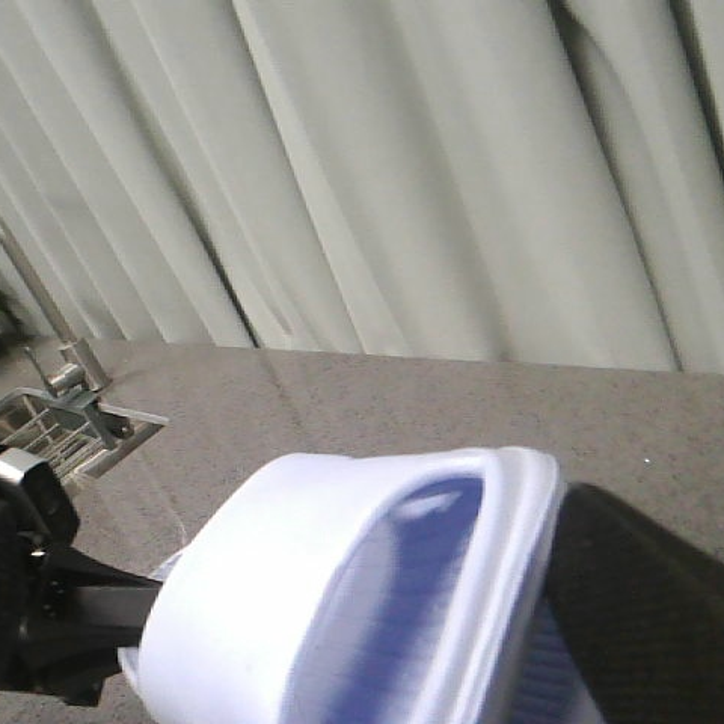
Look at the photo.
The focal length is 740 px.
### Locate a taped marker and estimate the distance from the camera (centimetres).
Not in this picture

### Find the slipper. Give the pixel, then the depth in centimetres.
(252,632), 13.7 cm

